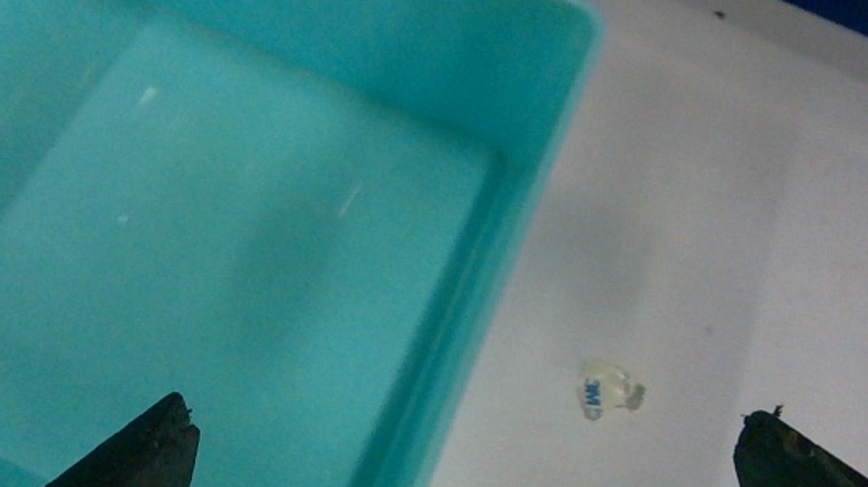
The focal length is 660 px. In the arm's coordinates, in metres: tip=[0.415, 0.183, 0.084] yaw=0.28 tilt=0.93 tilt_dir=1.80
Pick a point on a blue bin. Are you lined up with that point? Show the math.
Blue bin: at (215, 131)
Going straight down, the gripper lands at: (417, 472)
Gap right in the picture ≈ -0.091 m
Gap up in the picture ≈ 0.159 m
Picture right, in the arm's axes = (cos(yaw), sin(yaw)) = (cos(0.28), sin(0.28)) = (0.961, 0.276)
Picture up, in the arm's axes = (-sin(yaw), cos(yaw)) = (-0.276, 0.961)
Move = gap right × picture right + gap up × picture up = -0.091 × (0.961, 0.276) + 0.159 × (-0.276, 0.961) = (-0.131, 0.128) m
Goal = tip + move = (0.415, 0.183) + (-0.131, 0.128) = (0.284, 0.311) m
Distance to move = √((-0.131)² + 0.128²) = 0.183 m
Lined up (within 0.02 m)? 0.183 ≥ 0.02, so no
